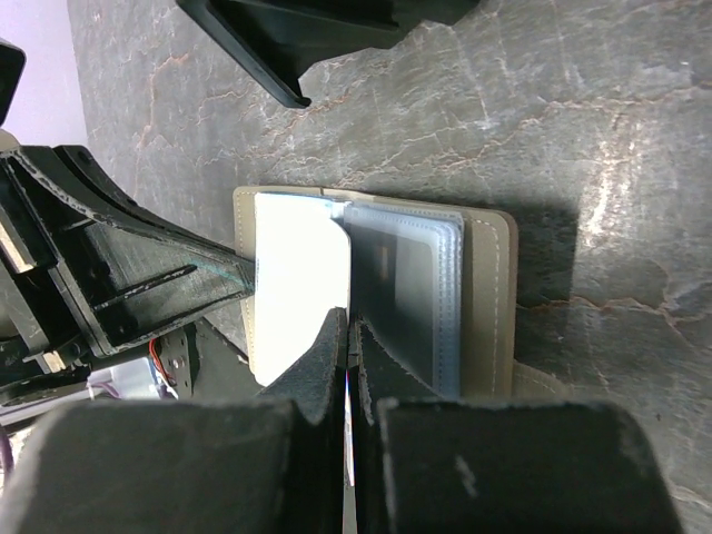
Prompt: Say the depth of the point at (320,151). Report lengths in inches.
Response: It's about 7 in away.

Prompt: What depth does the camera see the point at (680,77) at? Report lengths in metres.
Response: Looks like 0.09 m.

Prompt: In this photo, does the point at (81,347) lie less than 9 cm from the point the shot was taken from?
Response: No

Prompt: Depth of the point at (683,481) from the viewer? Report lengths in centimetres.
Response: It's roughly 10 cm from the lens.

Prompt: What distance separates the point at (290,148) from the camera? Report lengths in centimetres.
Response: It's about 20 cm away.

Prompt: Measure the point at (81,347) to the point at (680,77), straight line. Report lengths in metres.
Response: About 0.24 m apart.

